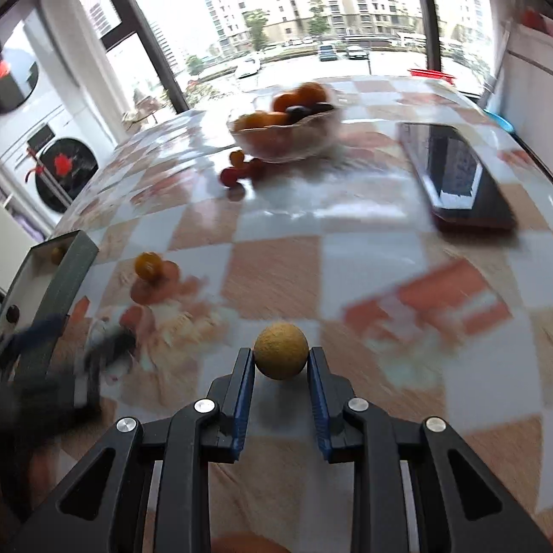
Is the small round yellow fruit located at (282, 348) to the right of the phone or to the left of it, in the image? Return JSON.
=> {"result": "left"}
Is the small round yellow fruit located at (282, 348) more than 4 centimeters in width? Return JSON.
=> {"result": false}
To place the phone at the small round yellow fruit located at (282, 348), would a person move it down or up in the picture? Return JSON.
=> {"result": "down"}
